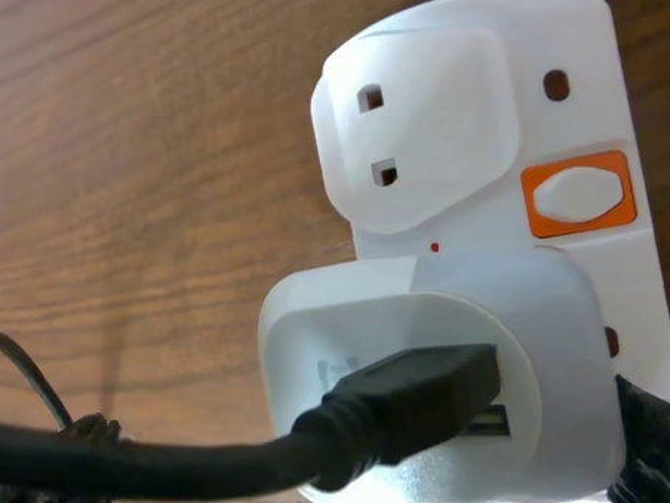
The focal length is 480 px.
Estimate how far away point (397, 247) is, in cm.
11.8
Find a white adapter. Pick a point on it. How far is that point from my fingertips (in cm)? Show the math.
Where the fingertips would meet: at (337, 441), depth ≈ 9.5 cm
White adapter: at (472, 120), depth ≈ 10.6 cm
Ahead = object depth - fingertip depth = 10.6 - 9.5 = 1.1 cm
Right of the fingertips ≈ 3.0 cm
Down from the fingertips ≈ -6.7 cm
Straight-line distance = √(ahead² + right² + down²) = √(1.1² + 3.0² + (-6.7)²) = 7.4 cm
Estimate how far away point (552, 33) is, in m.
0.101
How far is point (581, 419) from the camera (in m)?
0.073
